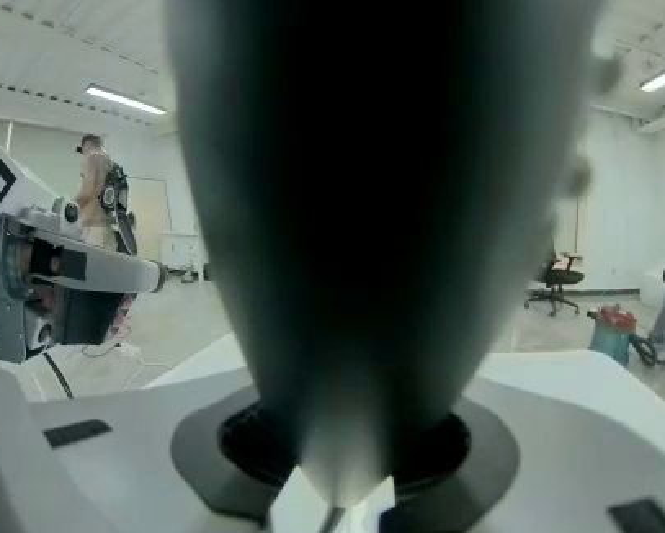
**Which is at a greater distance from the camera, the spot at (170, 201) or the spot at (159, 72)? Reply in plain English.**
The spot at (170, 201) is the more distant one.

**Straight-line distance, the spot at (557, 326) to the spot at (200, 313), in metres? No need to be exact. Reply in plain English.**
Straight line: 4.4 meters.

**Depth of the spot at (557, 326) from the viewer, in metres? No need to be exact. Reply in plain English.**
That's 2.2 meters.

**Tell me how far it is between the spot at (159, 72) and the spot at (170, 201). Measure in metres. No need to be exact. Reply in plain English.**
Best guess: 3.1 meters.

